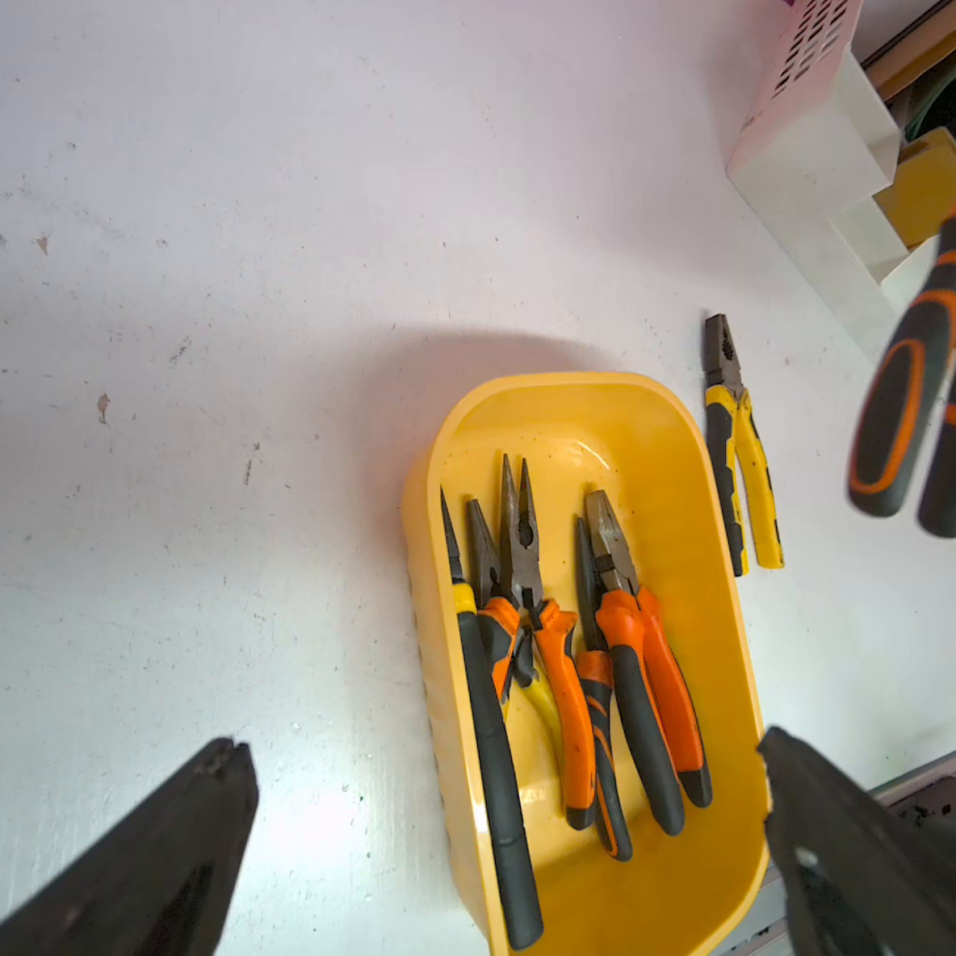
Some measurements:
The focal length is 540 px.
[request] Advance the TCP 33cm along its approach direction: would it remain short of the shallow yellow tray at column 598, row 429? (yes/no)
[reply] no
[request] You're trying to reach the shallow yellow tray. Move left or right?
[reply] right
